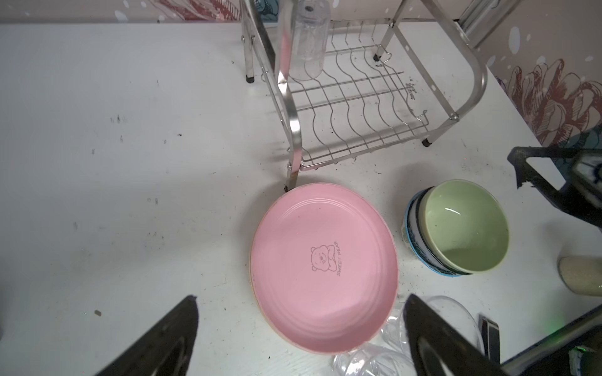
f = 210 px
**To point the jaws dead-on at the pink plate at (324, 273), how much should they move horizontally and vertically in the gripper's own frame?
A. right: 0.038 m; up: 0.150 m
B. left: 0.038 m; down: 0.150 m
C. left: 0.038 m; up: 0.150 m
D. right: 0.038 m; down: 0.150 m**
D

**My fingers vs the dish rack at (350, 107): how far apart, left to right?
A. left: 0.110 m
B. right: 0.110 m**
B

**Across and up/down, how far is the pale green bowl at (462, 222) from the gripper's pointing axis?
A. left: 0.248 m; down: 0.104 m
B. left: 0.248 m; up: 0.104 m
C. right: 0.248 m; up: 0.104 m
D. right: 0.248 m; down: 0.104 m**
D

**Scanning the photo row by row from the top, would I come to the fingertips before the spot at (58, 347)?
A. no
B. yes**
B

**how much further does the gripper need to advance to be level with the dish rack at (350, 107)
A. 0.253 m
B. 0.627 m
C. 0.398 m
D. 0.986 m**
C

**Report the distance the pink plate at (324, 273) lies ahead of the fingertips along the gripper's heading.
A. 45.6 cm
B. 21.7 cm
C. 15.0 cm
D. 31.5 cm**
C

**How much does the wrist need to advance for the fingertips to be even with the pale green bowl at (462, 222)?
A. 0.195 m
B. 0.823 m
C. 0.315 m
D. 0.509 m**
A

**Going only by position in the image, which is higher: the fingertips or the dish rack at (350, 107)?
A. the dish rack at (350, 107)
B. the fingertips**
A

